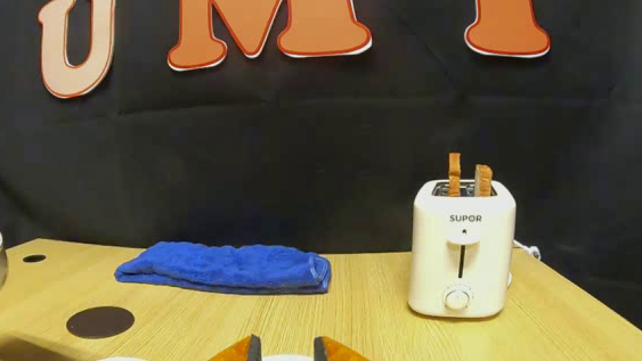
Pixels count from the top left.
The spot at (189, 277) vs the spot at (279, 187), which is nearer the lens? The spot at (189, 277)
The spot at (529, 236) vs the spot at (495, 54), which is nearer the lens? The spot at (495, 54)
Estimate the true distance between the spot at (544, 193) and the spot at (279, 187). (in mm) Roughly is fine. 475 mm
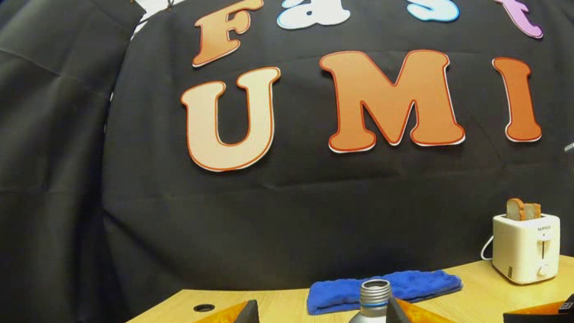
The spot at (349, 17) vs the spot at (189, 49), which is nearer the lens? The spot at (349, 17)
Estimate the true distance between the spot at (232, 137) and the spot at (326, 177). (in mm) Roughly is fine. 270 mm
